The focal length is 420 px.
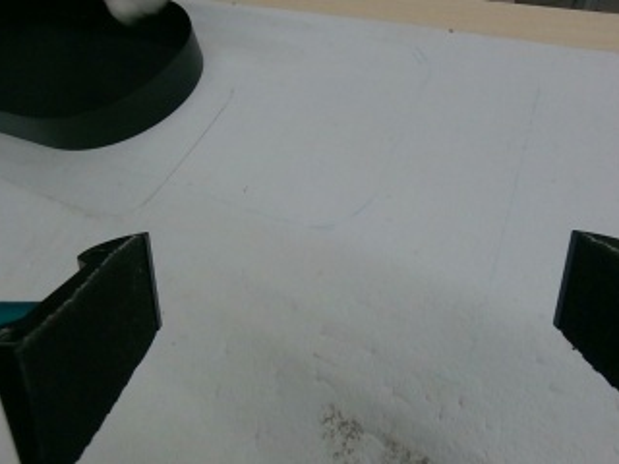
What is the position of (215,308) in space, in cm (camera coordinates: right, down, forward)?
(-4.8, 3.9, 21.3)

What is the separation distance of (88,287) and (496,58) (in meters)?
0.310

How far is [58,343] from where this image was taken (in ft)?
0.202

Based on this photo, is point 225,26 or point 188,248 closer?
point 188,248

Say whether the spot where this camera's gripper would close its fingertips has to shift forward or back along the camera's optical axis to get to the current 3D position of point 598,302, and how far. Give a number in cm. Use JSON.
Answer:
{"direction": "back", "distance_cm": 3.0}

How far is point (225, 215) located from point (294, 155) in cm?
5.9

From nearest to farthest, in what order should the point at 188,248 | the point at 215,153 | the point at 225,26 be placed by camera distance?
the point at 188,248 < the point at 215,153 < the point at 225,26

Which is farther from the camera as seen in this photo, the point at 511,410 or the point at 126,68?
the point at 126,68

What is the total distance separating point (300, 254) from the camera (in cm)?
22.4

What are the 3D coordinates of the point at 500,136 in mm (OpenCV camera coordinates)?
(116, -58, 254)

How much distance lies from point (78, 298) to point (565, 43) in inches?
13.88

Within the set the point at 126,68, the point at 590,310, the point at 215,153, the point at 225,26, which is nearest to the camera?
the point at 590,310

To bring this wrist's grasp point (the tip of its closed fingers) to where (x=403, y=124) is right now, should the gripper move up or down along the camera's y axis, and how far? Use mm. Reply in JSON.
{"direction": "up", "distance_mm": 78}

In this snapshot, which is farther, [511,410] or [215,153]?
[215,153]

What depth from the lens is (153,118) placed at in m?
0.298

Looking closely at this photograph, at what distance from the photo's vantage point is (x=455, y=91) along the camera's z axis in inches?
11.06

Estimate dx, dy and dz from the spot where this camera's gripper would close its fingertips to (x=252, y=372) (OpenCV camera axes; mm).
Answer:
(-35, 56, 79)

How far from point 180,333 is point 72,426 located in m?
0.147

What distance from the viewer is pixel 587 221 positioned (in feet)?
0.700

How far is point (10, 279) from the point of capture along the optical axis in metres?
0.242

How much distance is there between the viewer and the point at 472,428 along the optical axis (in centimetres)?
16.7

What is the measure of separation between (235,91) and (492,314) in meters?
0.233

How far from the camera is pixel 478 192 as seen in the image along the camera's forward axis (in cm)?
23.3

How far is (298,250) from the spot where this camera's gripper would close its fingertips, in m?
0.114

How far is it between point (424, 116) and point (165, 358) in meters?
0.209

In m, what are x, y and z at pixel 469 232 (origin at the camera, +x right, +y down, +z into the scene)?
(0.083, 0.000, 0.218)

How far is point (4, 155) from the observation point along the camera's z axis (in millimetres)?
308
